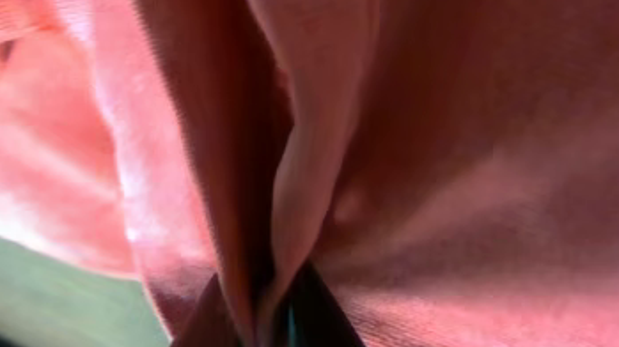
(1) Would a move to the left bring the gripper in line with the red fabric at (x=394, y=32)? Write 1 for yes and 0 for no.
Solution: 0
